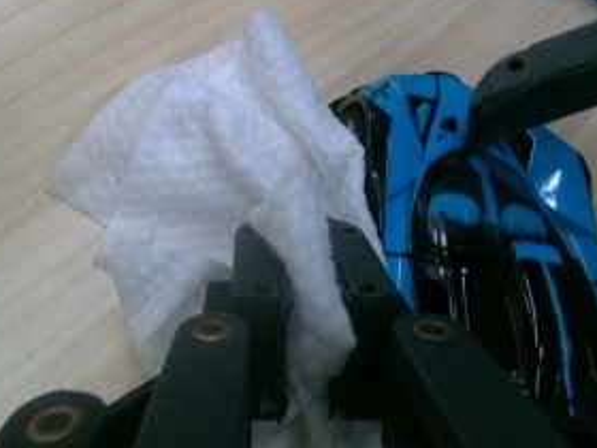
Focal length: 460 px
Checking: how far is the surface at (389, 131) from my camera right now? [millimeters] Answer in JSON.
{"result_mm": 114}
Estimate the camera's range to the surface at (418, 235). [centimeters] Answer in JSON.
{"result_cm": 10.4}
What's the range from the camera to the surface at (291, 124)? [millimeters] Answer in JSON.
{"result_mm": 103}
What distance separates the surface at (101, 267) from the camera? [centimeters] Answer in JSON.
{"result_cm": 9.6}
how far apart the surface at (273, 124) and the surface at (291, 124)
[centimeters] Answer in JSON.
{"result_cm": 0.4}
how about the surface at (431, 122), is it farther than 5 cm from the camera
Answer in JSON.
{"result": true}
